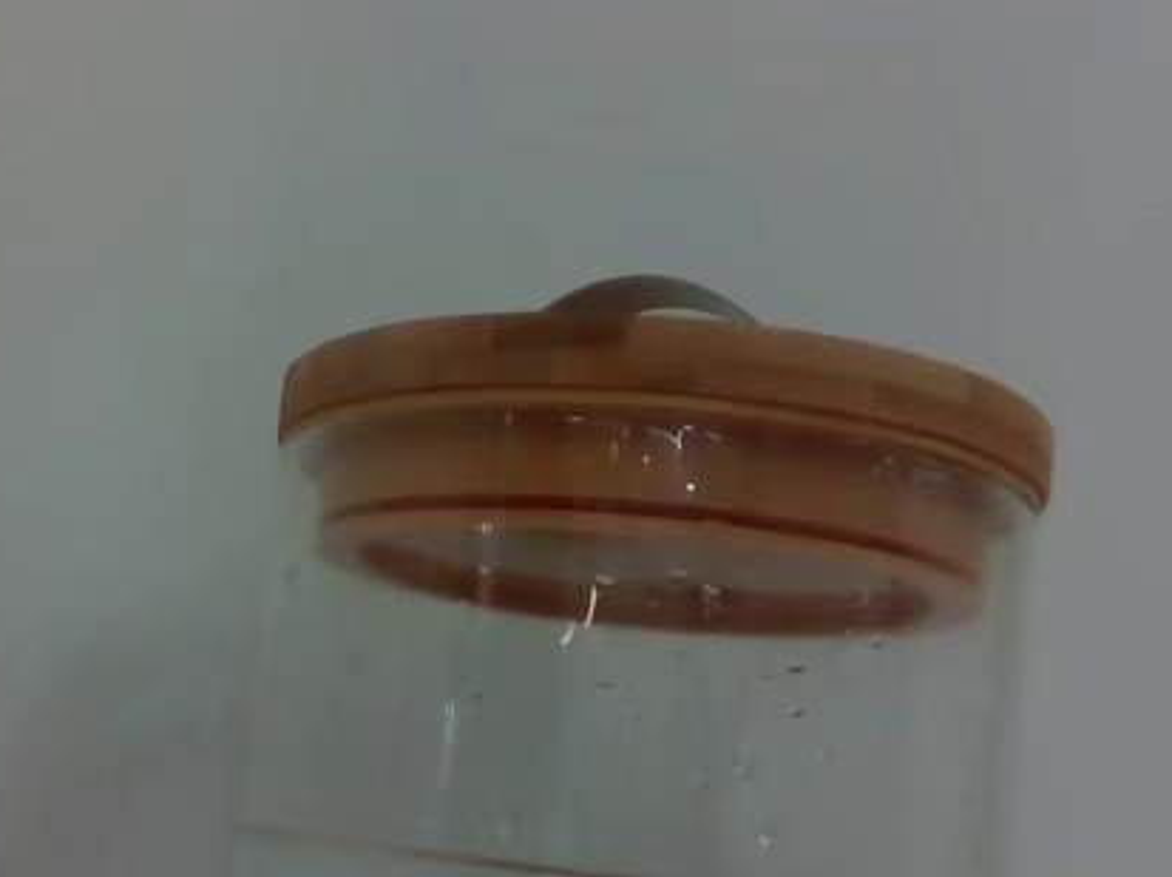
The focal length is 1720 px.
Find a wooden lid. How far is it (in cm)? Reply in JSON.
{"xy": [600, 347], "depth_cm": 27.7}
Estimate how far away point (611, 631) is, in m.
0.31
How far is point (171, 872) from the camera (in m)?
0.42
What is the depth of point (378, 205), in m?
0.45
